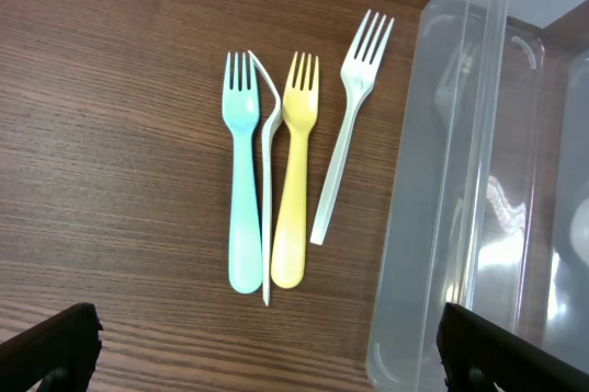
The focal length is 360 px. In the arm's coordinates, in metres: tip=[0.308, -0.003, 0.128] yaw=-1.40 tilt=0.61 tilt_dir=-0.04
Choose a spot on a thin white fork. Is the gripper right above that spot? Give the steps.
Thin white fork: pixel (361, 64)
Going straight down, the gripper lands at: (237, 276)
Offset right in the picture: about 0.086 m
Offset up in the picture: about 0.154 m
Picture right, in the arm's axes = (cos(yaw), sin(yaw)) = (cos(-1.40), sin(-1.40)) = (0.170, -0.985)
Picture up, in the arm's axes = (-sin(yaw), cos(yaw)) = (0.985, 0.170)
Move = offset right * picture right + offset up * picture up = 0.086 * (0.170, -0.985) + 0.154 * (0.985, 0.170) = (0.166, -0.059) m
New position = tip + move = (0.308, -0.003) + (0.166, -0.059) = (0.474, -0.062) m
Length of the move = sqrt(0.166^2 + (-0.059)^2) = 0.176 m
Lined up (within 0.02 m)? 0.176 >= 0.02, so no
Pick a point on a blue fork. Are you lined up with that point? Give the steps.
Blue fork: pixel (241, 101)
Going straight down, the gripper lands at: (237, 276)
Offset right in the picture: about 0.000 m
Offset up in the picture: about 0.117 m
Picture right, in the arm's axes = (cos(yaw), sin(yaw)) = (cos(-1.40), sin(-1.40)) = (0.170, -0.985)
Picture up, in the arm's axes = (-sin(yaw), cos(yaw)) = (0.985, 0.170)
Move = offset right * picture right + offset up * picture up = 0.000 * (0.170, -0.985) + 0.117 * (0.985, 0.170) = (0.115, 0.020) m
New position = tip + move = (0.308, -0.003) + (0.115, 0.020) = (0.423, 0.017) m
Length of the move = sqrt(0.115^2 + 0.020^2) = 0.117 m
Lined up (within 0.02 m)? 0.117 >= 0.02, so no
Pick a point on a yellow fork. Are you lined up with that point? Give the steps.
Yellow fork: pixel (299, 100)
Going straight down, the gripper lands at: (237, 276)
Offset right in the picture: about 0.040 m
Offset up in the picture: about 0.121 m
Picture right, in the arm's axes = (cos(yaw), sin(yaw)) = (cos(-1.40), sin(-1.40)) = (0.170, -0.985)
Picture up, in the arm's axes = (-sin(yaw), cos(yaw)) = (0.985, 0.170)
Move = offset right * picture right + offset up * picture up = 0.040 * (0.170, -0.985) + 0.121 * (0.985, 0.170) = (0.126, -0.019) m
New position = tip + move = (0.308, -0.003) + (0.126, -0.019) = (0.434, -0.022) m
Length of the move = sqrt(0.126^2 + (-0.019)^2) = 0.127 m
Lined up (within 0.02 m)? 0.127 >= 0.02, so no
